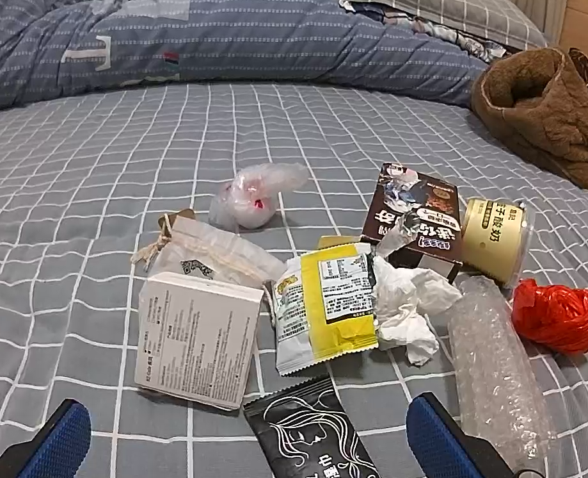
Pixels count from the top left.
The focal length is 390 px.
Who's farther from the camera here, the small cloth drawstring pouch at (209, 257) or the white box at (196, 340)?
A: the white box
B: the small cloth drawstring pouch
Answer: B
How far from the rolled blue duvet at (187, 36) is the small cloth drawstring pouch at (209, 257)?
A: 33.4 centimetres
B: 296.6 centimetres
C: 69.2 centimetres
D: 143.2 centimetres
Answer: C
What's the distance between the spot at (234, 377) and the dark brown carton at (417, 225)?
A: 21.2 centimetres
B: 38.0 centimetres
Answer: A
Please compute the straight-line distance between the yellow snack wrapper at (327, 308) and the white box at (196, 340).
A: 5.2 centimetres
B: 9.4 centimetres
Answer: B
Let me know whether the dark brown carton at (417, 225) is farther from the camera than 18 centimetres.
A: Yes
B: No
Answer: A
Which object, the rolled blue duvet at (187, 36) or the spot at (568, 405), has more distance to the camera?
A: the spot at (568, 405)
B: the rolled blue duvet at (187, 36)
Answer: B
